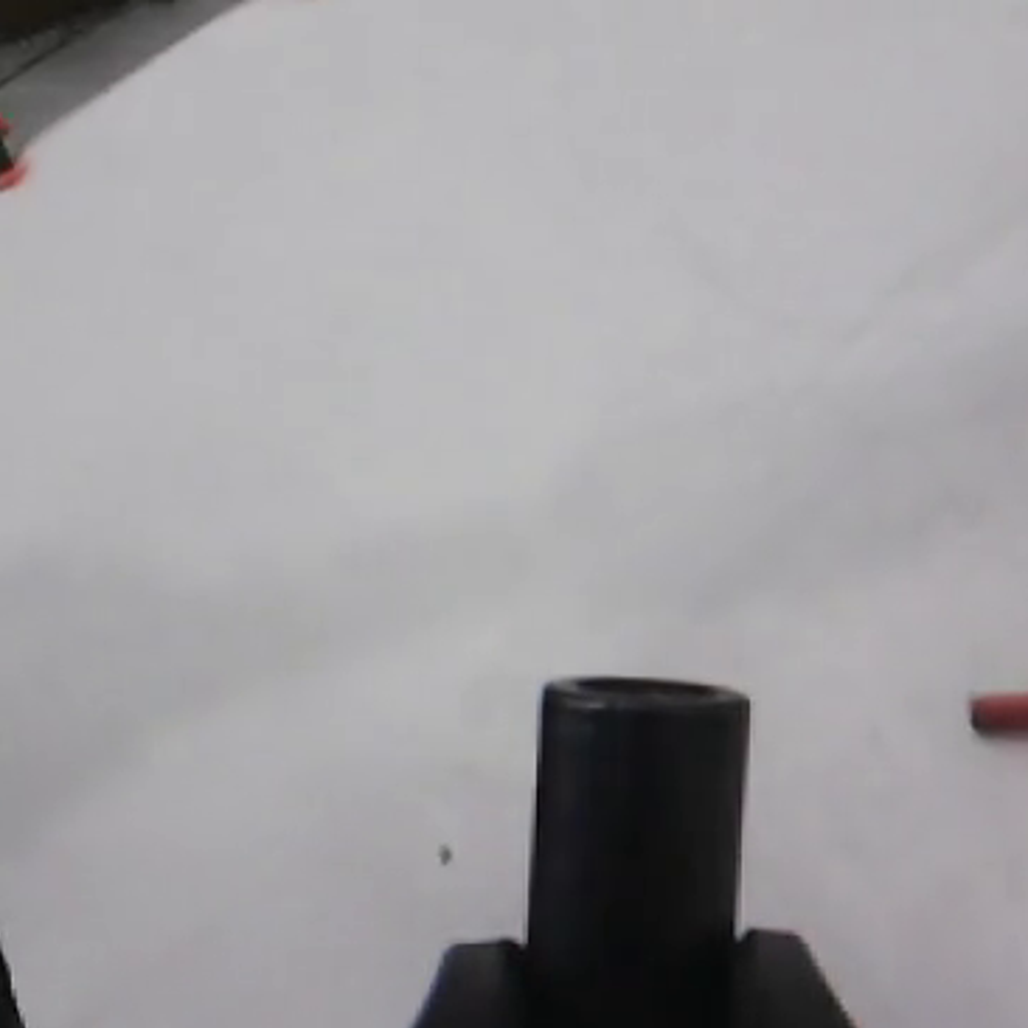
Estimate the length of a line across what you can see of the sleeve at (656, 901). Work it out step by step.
Real size ≈ 1.7 cm
Edges: (530, 893), (737, 907)
Size in the image = √((737 − 530)² + (907 − 893)²) = 207 px
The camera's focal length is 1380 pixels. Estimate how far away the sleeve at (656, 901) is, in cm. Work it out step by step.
Distance from the camera = focal length × real size ÷ size in the image = 1380 × 1.7 ÷ 207 = 11.3 cm
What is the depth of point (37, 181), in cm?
63.1
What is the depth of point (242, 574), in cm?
46.1
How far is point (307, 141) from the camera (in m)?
0.593
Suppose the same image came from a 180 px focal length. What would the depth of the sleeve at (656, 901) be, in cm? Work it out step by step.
Distance from the camera = focal length × real size ÷ size in the image = 180 × 1.7 ÷ 207 = 1.5 cm
